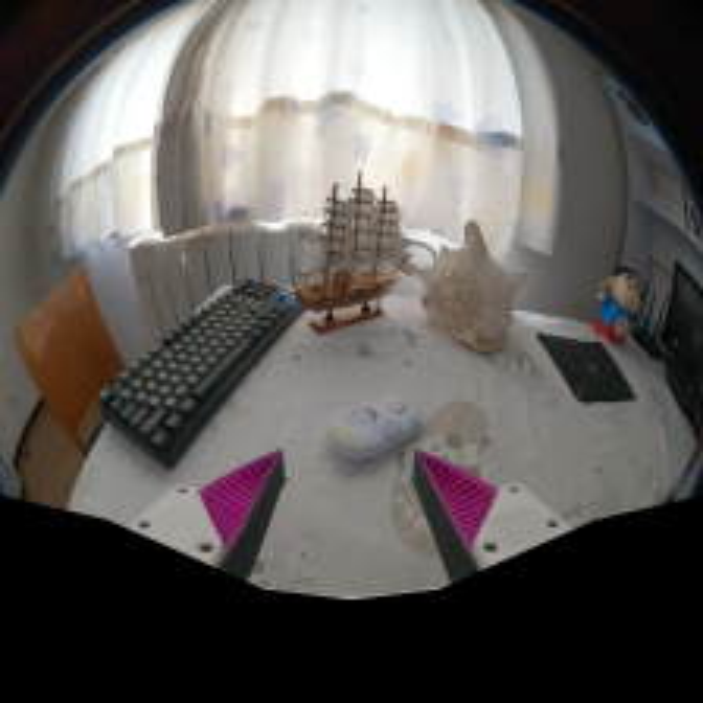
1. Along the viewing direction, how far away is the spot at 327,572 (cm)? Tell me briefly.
The spot at 327,572 lies at roughly 15.4 cm from the camera.
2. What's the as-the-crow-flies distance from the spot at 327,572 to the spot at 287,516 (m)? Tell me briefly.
The spot at 327,572 and the spot at 287,516 sit about 0.061 m from each other.
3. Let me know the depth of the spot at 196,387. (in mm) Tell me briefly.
From where the picture was taken, the spot at 196,387 is about 260 mm away.
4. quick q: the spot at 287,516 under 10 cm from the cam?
nope
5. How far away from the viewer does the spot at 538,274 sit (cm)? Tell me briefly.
The camera sees the spot at 538,274 at a depth of 73.8 cm.
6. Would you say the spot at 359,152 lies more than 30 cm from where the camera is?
yep
